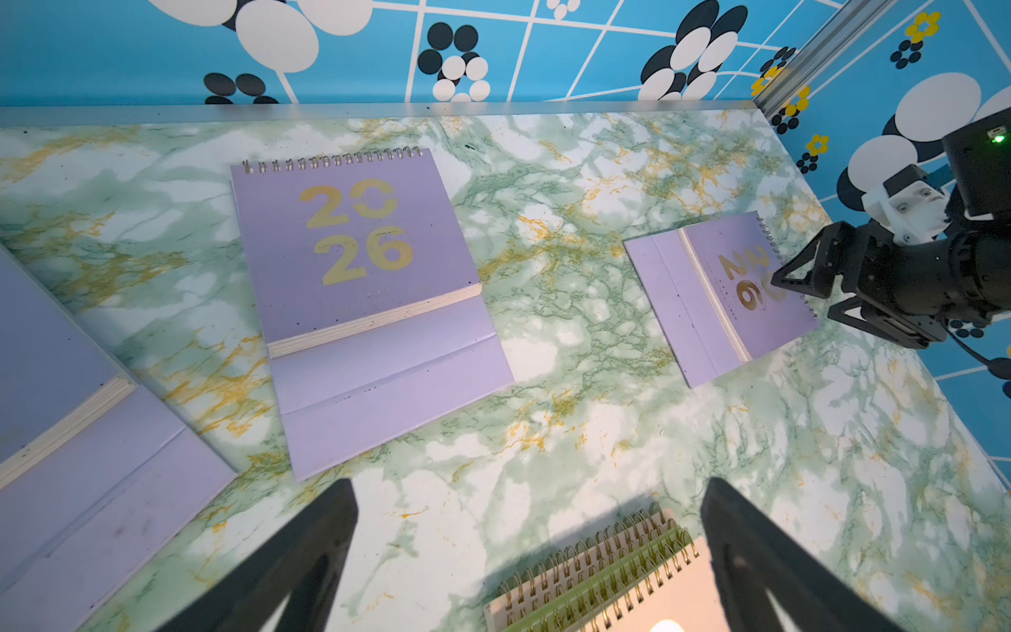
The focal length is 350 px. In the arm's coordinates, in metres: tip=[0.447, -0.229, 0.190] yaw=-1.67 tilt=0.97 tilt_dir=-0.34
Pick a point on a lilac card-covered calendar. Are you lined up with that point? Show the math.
Lilac card-covered calendar: at (707, 266)
Spot straight below the gripper: (438, 490)
Error right in the picture ≈ 0.280 m
Error up in the picture ≈ 0.214 m
Picture right, in the arm's axes = (cos(yaw), sin(yaw)) = (cos(-1.67), sin(-1.67)) = (-0.099, -0.995)
Picture up, in the arm's axes = (-sin(yaw), cos(yaw)) = (0.995, -0.099)
Move = error right · picture right + error up · picture up = 0.280 · (-0.099, -0.995) + 0.214 · (0.995, -0.099) = (0.185, -0.300) m
Target = tip + move = (0.447, -0.229) + (0.185, -0.300) = (0.632, -0.529) m
Distance to move = √(0.185² + (-0.300)²) = 0.352 m
Lined up (within 0.02 m)? 0.352 ≥ 0.02, so no
